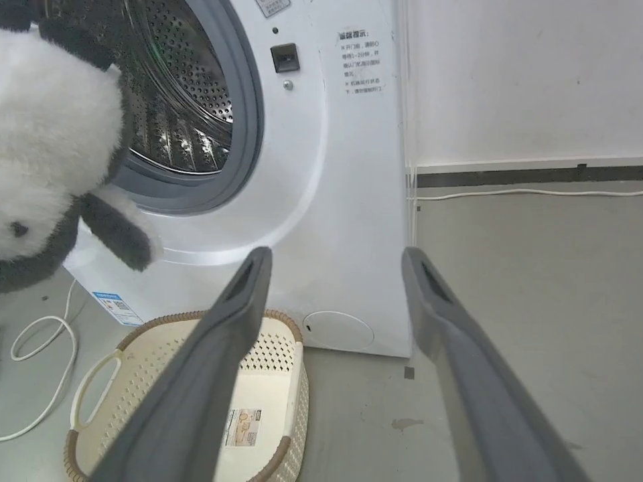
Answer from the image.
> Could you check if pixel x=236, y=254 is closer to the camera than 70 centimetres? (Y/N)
Y
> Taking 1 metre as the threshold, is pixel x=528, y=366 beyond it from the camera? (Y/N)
N
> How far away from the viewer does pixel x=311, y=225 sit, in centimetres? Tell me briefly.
The distance between the lens and pixel x=311, y=225 is 38.9 centimetres.
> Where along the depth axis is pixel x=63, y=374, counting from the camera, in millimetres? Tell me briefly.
The estimated depth of pixel x=63, y=374 from the camera is 675 millimetres.
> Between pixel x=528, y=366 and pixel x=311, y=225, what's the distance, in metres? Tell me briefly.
Measured point to point, pixel x=528, y=366 and pixel x=311, y=225 are 0.434 metres apart.
